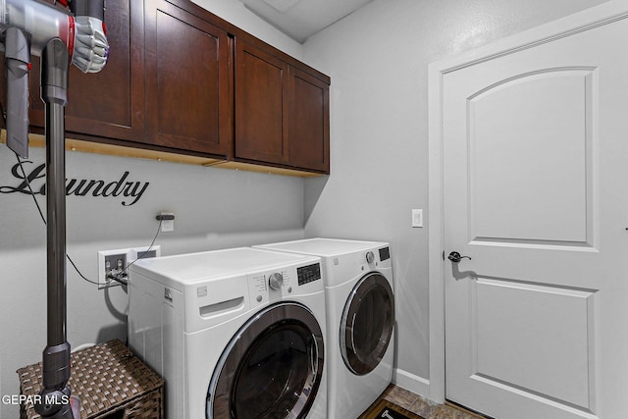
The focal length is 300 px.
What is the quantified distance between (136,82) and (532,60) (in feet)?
6.38

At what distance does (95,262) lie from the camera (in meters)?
1.47

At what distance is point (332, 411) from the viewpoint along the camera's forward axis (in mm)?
1484

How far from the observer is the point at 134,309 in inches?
53.6

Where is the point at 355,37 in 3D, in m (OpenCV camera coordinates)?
(0.31, -1.29, 2.22)

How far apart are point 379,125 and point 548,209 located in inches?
43.9

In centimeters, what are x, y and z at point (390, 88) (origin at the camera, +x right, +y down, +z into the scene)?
(53, -84, 205)

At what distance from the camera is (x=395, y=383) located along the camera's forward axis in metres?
2.02

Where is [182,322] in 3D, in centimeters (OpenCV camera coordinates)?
(-44, 38, 99)

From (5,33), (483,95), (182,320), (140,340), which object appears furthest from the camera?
(483,95)

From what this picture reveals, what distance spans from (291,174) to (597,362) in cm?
209

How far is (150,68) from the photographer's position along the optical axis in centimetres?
136

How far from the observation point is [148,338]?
4.00 ft

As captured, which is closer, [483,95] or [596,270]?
[596,270]

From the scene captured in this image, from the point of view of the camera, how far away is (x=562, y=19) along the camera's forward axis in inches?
56.6

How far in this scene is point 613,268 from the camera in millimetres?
1349

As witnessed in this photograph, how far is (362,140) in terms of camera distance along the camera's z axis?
2.20 metres

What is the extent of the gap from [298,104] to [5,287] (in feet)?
5.98

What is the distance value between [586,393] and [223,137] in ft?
7.30

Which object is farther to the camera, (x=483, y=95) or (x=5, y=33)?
(x=483, y=95)

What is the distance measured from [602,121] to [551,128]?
0.18 m

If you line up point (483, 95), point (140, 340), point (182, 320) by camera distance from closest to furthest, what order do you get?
point (182, 320), point (140, 340), point (483, 95)

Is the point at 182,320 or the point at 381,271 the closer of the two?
the point at 182,320
